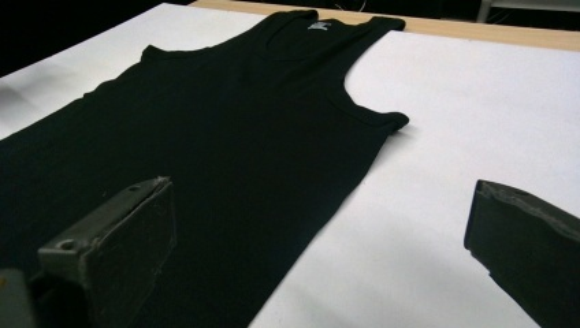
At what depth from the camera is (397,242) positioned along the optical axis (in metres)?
0.179

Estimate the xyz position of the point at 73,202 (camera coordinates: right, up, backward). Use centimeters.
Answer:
(-18.3, -3.3, -24.9)

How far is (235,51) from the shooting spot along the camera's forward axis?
1.319 feet

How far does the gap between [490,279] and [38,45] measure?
2.517 feet

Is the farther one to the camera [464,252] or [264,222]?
[264,222]

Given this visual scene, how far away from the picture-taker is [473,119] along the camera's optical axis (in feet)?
0.791

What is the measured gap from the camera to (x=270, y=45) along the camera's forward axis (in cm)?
40.0

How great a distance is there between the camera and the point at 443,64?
0.304m

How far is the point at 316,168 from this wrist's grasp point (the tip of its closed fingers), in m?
0.119

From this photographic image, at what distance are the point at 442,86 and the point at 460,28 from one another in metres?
0.187

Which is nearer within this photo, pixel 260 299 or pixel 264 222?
pixel 260 299

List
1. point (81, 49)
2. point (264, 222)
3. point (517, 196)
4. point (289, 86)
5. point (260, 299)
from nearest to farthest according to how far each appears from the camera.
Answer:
point (517, 196), point (260, 299), point (264, 222), point (289, 86), point (81, 49)

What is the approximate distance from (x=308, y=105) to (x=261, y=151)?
6.9 centimetres

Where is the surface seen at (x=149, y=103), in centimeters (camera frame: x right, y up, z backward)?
(-16.2, 7.0, -34.3)

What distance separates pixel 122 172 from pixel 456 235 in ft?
0.873

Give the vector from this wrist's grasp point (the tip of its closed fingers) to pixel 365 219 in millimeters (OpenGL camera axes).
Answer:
(41, -30, -81)

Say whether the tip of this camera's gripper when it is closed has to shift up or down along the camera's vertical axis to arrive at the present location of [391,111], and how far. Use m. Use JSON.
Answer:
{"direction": "up", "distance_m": 0.054}

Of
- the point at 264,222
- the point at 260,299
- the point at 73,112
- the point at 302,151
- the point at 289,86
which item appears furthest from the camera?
the point at 73,112

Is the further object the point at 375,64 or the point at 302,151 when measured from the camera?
the point at 375,64

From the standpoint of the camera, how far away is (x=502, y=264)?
0.257ft

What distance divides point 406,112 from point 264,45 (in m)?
0.225

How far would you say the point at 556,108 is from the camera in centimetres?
23.4

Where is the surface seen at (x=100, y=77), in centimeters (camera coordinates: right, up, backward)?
(-27.4, 12.6, -42.7)

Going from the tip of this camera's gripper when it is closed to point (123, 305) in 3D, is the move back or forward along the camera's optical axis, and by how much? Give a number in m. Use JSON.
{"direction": "back", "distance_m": 0.049}

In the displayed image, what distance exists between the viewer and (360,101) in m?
0.283

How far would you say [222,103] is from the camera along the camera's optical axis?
31.6 centimetres

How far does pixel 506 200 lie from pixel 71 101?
18.27 inches
